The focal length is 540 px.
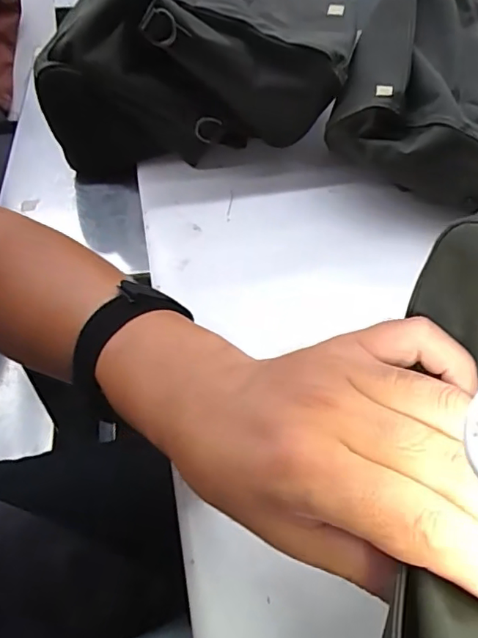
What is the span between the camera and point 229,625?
30.5 cm

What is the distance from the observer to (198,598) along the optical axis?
1.036 feet

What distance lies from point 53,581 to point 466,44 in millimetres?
608

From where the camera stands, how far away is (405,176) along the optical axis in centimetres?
46.6

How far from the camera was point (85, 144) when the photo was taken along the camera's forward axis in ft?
1.853

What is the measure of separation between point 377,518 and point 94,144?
0.503 metres

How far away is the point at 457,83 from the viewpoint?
1.575ft

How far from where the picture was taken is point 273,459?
0.186 metres

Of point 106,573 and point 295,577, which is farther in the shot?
point 106,573

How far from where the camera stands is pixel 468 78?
1.576 feet

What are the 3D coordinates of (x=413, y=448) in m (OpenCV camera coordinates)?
(0.057, 0.042, 0.175)

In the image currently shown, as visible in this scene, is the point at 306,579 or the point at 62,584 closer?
the point at 306,579

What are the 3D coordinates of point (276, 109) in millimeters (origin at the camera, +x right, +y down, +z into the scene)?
(36, -200, 499)

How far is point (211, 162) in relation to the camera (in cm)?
55.9

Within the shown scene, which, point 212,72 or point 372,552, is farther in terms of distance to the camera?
point 212,72

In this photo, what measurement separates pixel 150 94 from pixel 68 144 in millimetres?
111

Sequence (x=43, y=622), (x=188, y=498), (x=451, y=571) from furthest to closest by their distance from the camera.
1. (x=43, y=622)
2. (x=188, y=498)
3. (x=451, y=571)

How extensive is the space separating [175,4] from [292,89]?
0.394 ft

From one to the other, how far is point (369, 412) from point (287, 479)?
36mm

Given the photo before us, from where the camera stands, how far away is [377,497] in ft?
0.553

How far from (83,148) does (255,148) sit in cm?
18.0

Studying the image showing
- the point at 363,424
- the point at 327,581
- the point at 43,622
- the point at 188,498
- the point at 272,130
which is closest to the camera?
the point at 363,424

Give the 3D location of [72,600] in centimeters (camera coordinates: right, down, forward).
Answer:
(-12.9, 22.1, 46.1)
